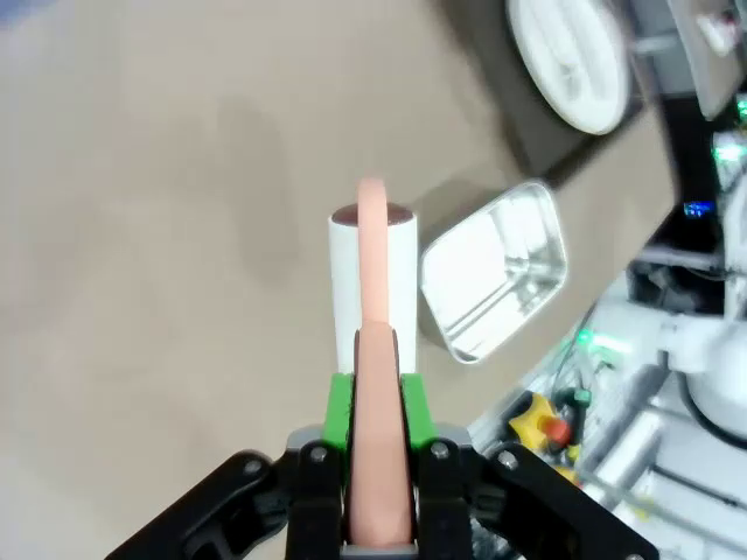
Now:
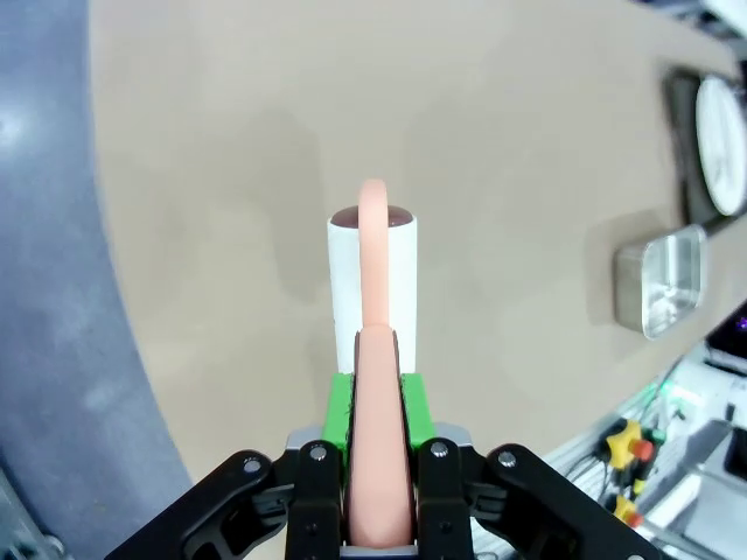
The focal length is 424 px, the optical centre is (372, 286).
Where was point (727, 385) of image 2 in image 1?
[656, 328]
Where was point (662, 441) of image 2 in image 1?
[587, 402]
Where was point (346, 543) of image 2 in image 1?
on the gripper
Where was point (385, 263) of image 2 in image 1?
moved
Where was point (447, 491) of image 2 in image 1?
on the gripper
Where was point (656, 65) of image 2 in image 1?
out of view
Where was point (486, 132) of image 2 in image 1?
[129, 198]
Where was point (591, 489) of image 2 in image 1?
hidden
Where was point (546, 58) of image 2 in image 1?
[212, 49]
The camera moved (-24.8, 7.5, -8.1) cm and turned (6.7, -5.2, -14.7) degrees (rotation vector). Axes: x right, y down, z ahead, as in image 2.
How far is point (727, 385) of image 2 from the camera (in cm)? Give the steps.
Match in image 1: (656, 328)
Lens distortion: too large to triangulate
Depth by eye ≈ 70.0 cm
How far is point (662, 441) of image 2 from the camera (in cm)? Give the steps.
Match in image 1: (587, 402)
Lens distortion: too large to triangulate
Depth by eye ≈ 76.0 cm
